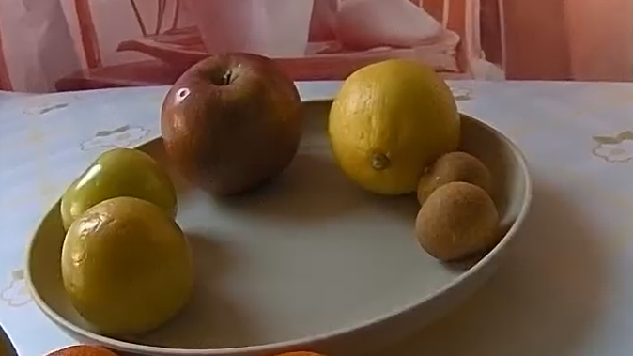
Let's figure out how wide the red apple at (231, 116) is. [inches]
~2.5 in
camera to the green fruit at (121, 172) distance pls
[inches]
~10.5 in
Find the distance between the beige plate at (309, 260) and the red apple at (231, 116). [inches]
~2.9 in
